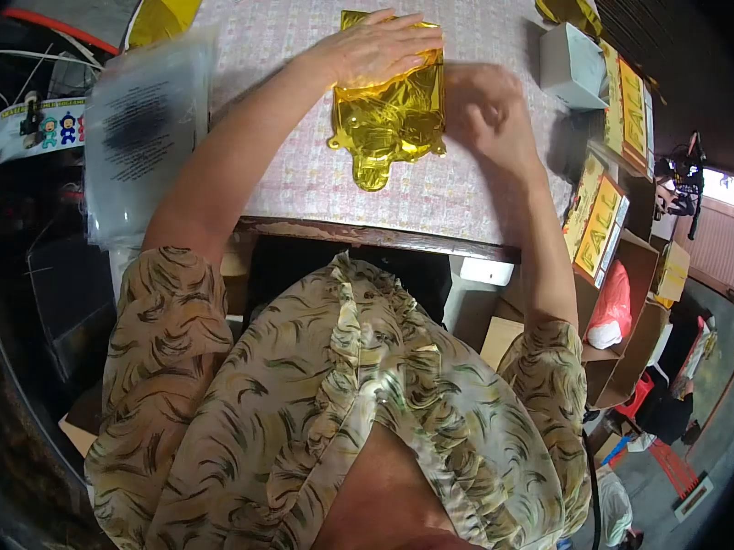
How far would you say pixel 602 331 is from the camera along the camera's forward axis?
74.5 cm

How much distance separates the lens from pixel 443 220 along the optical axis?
0.347 meters

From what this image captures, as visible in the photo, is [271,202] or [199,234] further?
[271,202]

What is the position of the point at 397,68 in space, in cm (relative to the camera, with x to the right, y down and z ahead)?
(4.2, -24.6, 27.2)

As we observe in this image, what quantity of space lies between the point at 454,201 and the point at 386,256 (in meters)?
0.160

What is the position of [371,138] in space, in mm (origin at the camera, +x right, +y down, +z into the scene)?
(8, -163, 310)

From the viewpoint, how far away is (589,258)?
381mm

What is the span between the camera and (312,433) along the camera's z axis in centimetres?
15.2

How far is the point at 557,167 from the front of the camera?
340 millimetres

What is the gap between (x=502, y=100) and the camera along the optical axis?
0.737ft

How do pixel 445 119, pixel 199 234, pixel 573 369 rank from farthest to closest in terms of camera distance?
pixel 445 119 > pixel 573 369 > pixel 199 234

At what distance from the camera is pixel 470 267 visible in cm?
96.9

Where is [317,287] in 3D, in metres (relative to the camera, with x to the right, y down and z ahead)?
(-0.053, 0.014, 0.299)

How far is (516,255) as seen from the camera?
37.2 centimetres

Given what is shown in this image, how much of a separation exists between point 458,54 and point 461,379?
0.398 m

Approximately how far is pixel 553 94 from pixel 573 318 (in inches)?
13.17

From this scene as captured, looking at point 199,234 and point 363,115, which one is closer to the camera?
point 199,234

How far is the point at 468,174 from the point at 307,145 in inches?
8.16

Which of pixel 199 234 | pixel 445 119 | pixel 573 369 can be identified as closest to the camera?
pixel 199 234

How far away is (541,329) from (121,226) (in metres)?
0.575

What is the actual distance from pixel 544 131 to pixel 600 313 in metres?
0.808

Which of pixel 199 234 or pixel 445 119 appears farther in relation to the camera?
pixel 445 119

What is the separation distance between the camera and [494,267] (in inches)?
39.45
